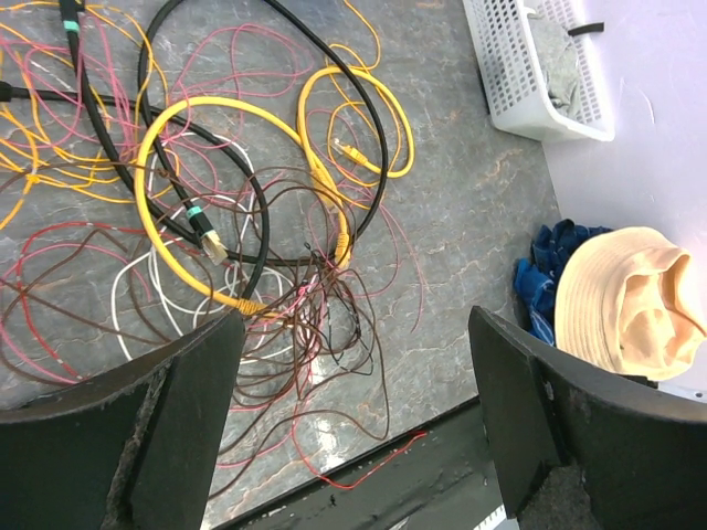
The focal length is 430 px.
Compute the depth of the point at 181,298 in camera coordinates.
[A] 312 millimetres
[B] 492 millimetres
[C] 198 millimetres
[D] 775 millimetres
A
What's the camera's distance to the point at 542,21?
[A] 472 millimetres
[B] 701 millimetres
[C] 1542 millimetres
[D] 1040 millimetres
B
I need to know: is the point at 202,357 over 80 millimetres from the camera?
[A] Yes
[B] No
A
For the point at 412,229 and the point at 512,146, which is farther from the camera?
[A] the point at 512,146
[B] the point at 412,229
A
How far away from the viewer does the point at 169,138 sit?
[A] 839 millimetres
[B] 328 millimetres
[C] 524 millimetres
B
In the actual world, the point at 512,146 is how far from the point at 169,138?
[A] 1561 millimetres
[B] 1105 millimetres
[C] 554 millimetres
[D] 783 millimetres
C
